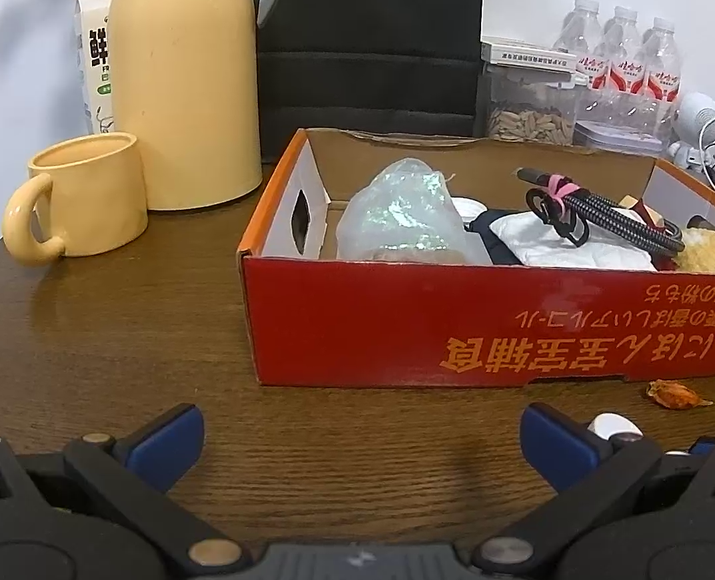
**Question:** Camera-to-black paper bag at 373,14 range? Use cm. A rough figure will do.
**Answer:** approx. 47 centimetres

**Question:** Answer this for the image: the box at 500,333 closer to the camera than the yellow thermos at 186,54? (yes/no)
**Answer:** yes

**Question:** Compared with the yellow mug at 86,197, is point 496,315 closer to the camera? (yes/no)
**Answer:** yes

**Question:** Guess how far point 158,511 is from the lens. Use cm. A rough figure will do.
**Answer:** approx. 7 centimetres

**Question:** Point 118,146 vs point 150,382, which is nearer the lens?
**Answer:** point 150,382

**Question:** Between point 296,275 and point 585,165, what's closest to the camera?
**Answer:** point 296,275

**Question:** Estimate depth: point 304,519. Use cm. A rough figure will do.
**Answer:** approx. 17 centimetres

